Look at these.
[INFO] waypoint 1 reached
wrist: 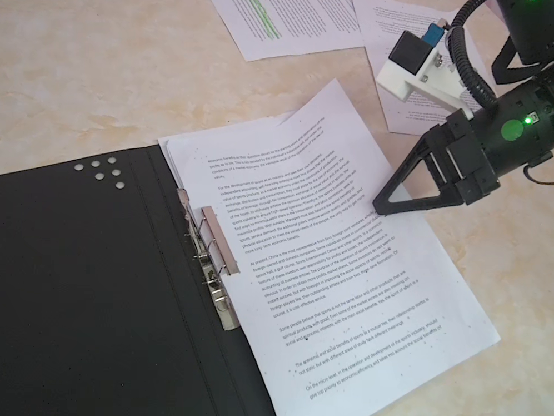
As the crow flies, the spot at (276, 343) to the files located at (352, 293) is 88 mm.
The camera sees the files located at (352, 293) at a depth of 348 mm.
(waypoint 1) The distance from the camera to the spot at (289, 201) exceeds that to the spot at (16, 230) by 68 mm.
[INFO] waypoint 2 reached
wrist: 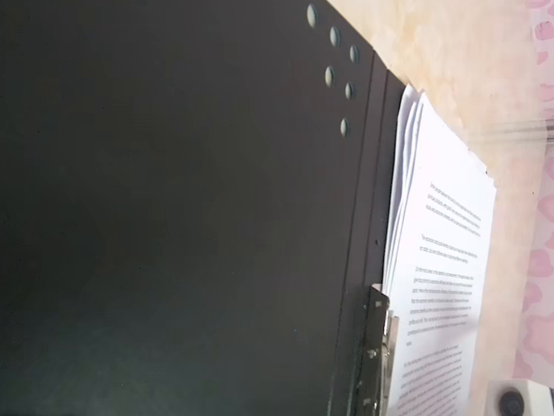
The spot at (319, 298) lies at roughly 155 mm from the camera.
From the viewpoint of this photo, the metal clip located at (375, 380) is 186 mm away.
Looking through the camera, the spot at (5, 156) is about 76 mm away.
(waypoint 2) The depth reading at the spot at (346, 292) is 171 mm.
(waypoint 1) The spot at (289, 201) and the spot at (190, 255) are 116 mm apart.
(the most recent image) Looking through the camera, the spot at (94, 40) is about 89 mm away.
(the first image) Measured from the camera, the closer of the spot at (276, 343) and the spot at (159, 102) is the spot at (276, 343).
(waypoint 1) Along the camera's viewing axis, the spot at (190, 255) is 342 mm out.
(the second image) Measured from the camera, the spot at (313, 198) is 151 mm away.
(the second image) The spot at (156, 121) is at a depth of 100 mm.
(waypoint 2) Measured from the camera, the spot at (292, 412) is 145 mm away.
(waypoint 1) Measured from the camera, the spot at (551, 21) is 256 mm away.
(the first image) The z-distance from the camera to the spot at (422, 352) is 327 mm.
